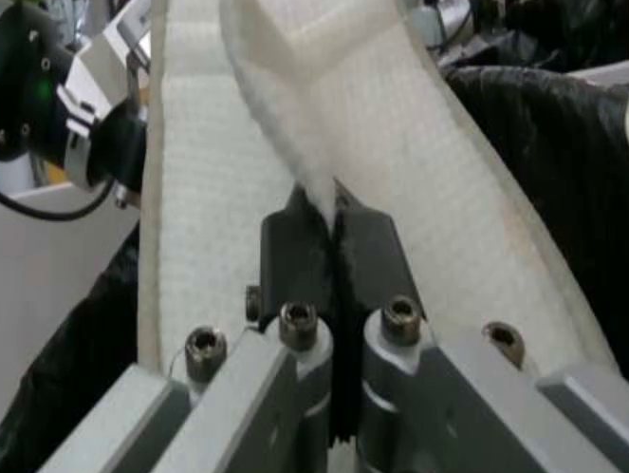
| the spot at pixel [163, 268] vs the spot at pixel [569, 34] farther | The spot at pixel [569, 34] |
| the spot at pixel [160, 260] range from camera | 149 millimeters |
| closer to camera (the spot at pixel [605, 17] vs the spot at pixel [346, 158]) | The spot at pixel [346, 158] |
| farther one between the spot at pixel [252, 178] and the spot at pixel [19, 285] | The spot at pixel [19, 285] |
